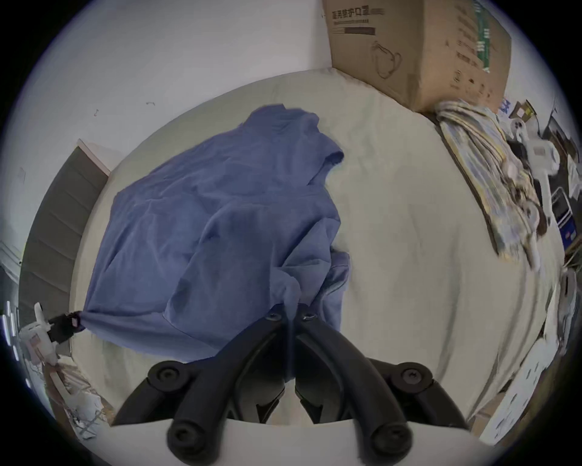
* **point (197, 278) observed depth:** 18.7 cm
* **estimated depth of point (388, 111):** 29.1 cm
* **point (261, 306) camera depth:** 15.3 cm
